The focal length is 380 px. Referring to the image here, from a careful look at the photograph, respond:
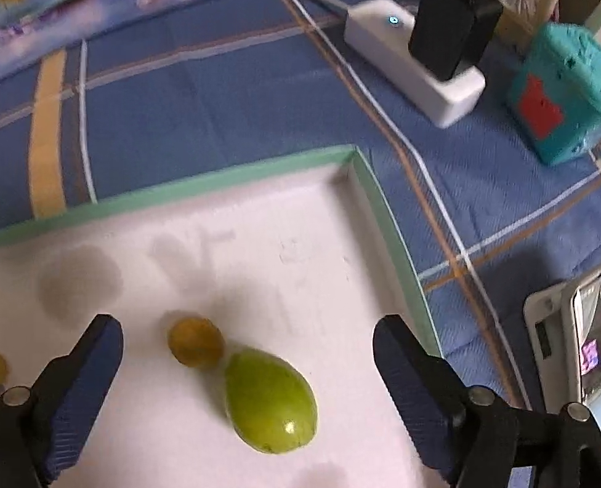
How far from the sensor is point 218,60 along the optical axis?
10.19 inches

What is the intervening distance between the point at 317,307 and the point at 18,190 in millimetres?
211

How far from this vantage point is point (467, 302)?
0.661 ft

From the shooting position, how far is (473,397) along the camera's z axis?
0.249ft

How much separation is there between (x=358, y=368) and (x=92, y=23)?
348mm

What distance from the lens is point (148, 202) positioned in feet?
0.625

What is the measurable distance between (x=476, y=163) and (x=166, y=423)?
24.6cm

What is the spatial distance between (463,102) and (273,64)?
143mm

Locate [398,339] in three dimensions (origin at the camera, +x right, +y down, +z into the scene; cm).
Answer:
(2.7, 2.6, 9.7)

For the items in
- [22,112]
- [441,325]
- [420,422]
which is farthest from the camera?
[22,112]

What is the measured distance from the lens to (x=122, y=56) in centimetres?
25.9

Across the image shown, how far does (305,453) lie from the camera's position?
16.8 cm

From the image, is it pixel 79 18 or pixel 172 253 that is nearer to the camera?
pixel 172 253

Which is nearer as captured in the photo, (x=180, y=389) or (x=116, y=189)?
(x=180, y=389)

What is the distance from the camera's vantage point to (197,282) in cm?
19.7

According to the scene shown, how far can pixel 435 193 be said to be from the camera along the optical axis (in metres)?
0.222

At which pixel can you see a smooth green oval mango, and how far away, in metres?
[270, 402], 0.146 metres

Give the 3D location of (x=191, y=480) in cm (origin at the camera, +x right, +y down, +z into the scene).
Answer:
(-5.0, 12.1, 15.8)
